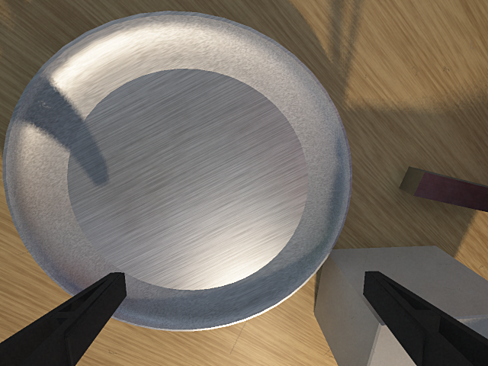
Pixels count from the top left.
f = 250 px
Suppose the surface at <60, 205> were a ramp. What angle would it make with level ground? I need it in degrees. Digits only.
23
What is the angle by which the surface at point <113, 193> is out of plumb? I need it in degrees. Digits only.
90
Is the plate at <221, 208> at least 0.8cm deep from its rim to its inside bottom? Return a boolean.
true
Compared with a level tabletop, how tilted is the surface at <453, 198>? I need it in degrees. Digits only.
0
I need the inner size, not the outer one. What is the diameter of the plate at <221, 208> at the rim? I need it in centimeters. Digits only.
15.9
